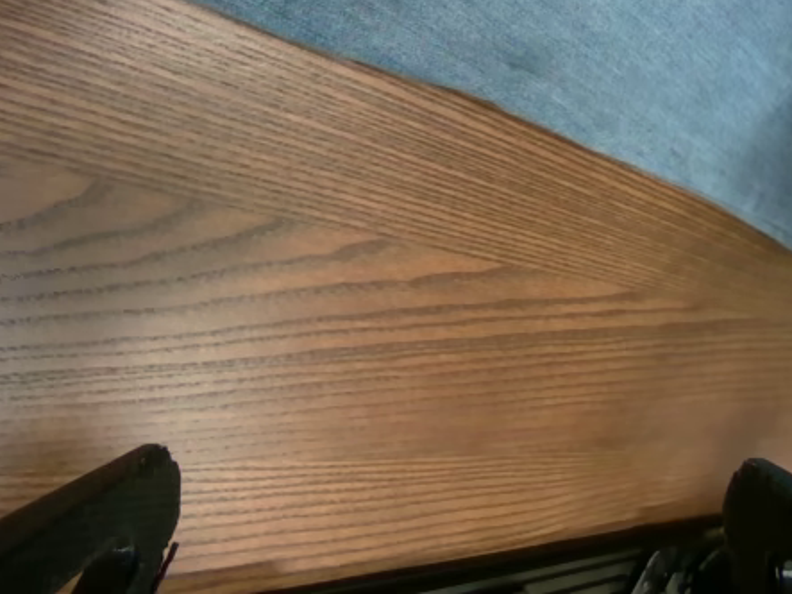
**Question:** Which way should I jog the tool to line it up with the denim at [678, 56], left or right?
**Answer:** Right

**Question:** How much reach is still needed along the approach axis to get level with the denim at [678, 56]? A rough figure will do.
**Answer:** 0.25 meters

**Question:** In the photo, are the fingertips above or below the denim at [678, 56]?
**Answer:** Below

